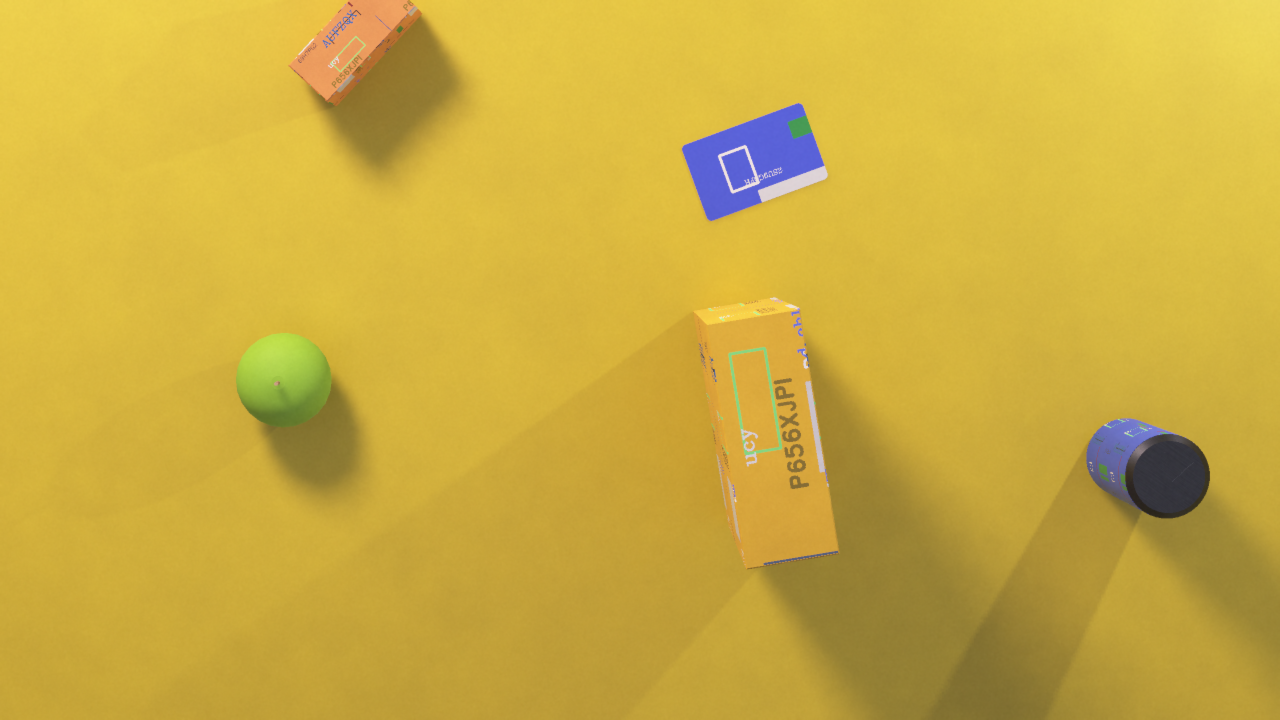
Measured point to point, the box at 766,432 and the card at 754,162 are 0.27 meters apart.
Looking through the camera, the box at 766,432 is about 1.44 meters away.
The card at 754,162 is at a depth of 1.65 meters.
